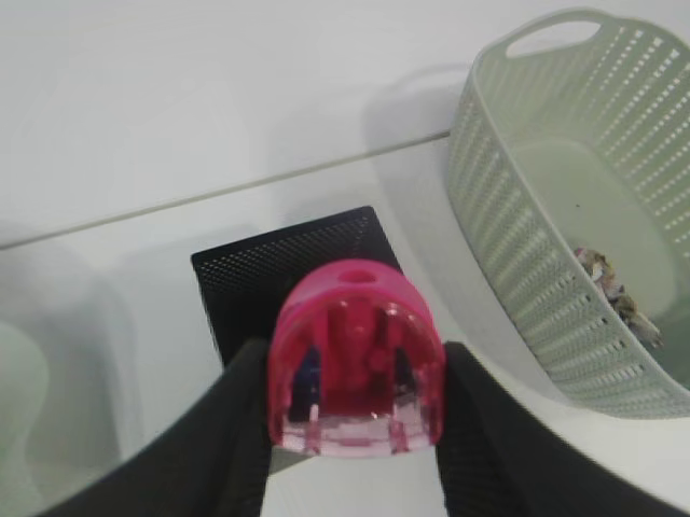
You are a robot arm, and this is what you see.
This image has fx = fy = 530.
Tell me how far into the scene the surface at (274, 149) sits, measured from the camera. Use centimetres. 35.5 cm
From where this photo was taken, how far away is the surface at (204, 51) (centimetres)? 38.5 cm
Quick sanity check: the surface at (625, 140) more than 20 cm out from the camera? yep
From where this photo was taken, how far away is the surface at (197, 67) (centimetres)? 37.7 cm
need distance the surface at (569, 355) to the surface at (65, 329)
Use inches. 10.0 in
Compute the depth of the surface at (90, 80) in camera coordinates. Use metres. 0.357 m
